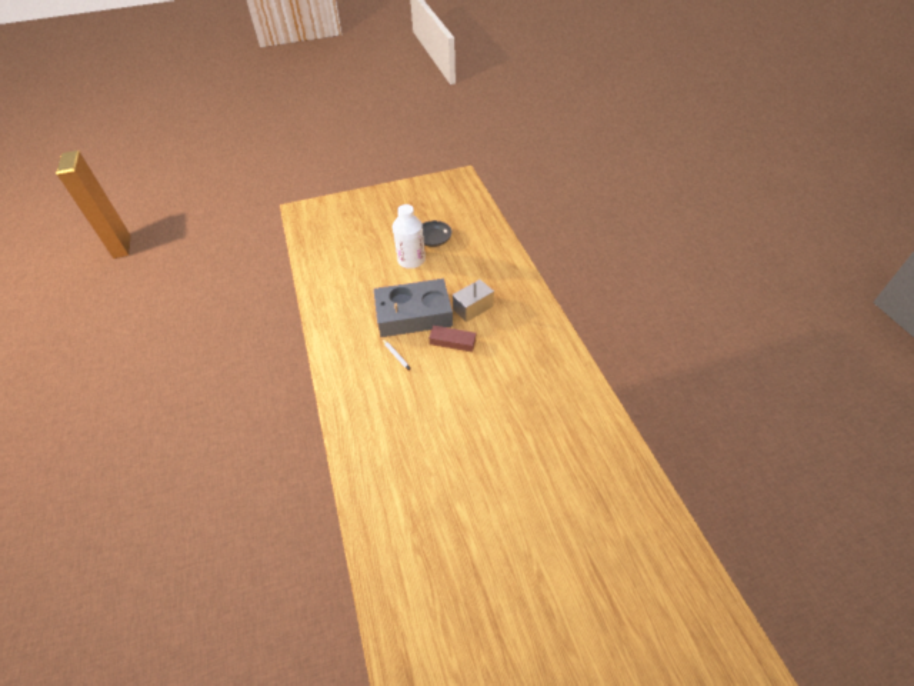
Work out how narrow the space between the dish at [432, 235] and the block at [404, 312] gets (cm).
roughly 13.5cm
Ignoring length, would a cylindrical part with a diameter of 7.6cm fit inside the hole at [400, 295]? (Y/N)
N
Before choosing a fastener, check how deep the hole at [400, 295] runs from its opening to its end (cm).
roughly 2.1cm
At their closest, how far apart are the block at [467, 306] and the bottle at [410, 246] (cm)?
roughly 15.2cm
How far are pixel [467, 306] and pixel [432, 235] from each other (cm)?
roughly 27.9cm
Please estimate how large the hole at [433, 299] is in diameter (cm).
roughly 4.8cm
